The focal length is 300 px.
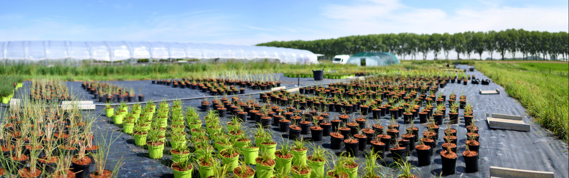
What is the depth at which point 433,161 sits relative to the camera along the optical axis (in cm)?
365

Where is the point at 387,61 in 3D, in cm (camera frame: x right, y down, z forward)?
(1126, -297, 3247)

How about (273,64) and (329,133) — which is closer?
(329,133)

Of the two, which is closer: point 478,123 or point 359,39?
point 478,123

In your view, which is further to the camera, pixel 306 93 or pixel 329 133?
pixel 306 93

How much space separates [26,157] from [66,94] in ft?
18.9

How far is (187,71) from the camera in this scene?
18891mm

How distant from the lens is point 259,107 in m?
6.36

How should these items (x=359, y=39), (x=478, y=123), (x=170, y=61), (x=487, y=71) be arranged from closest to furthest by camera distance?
(x=478, y=123) < (x=487, y=71) < (x=170, y=61) < (x=359, y=39)

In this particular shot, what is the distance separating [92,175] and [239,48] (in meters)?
26.5

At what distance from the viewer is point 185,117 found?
19.1 ft

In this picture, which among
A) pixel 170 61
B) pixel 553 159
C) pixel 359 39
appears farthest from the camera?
pixel 359 39

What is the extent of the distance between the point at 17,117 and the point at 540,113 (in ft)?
28.9

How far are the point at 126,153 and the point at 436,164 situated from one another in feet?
12.7

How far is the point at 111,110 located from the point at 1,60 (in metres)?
19.9

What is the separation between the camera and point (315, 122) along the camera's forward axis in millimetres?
4574

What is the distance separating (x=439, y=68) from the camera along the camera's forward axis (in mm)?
22344

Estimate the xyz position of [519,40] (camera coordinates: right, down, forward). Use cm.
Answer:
(4712, -967, 5922)

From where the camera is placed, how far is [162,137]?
147 inches

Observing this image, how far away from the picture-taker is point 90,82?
38.0 ft

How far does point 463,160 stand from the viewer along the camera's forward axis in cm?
367

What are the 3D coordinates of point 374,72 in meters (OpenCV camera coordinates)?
(5.71, -1.05, 18.84)

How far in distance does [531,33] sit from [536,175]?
236 feet
